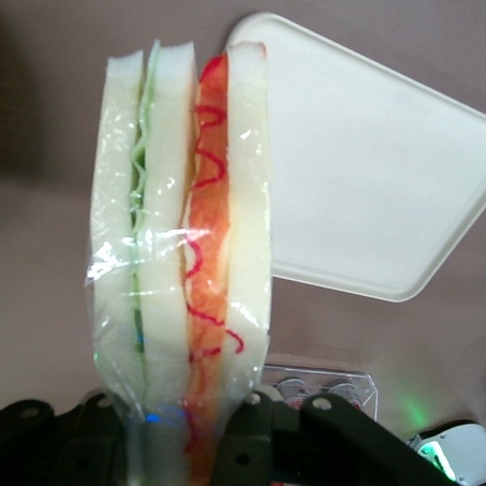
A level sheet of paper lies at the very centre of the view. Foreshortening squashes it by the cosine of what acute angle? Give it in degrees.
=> 36°.
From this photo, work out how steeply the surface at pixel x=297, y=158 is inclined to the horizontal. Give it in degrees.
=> 1°.
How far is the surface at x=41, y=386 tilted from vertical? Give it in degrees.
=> 90°.
